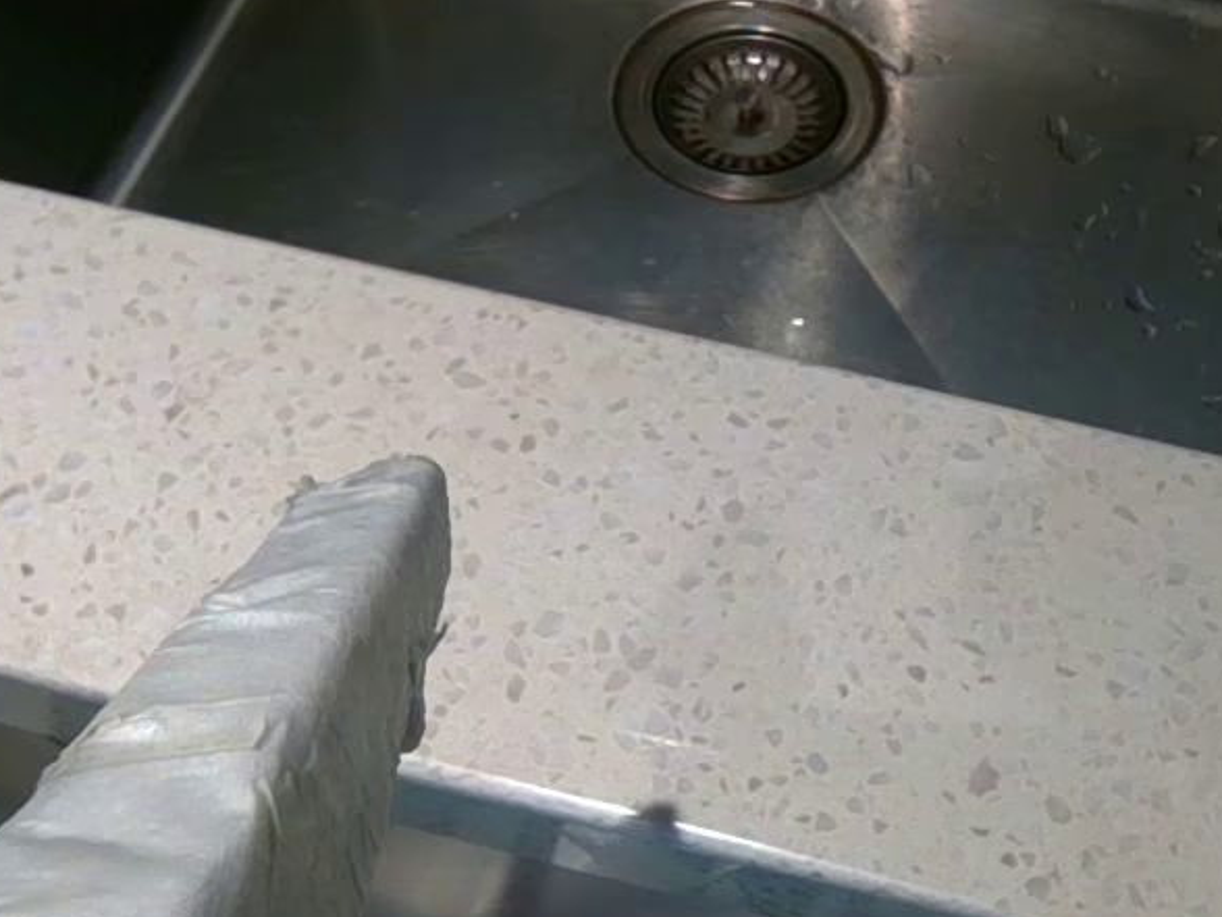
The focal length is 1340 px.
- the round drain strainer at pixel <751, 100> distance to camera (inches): 22.9
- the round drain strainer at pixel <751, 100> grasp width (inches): 4.5
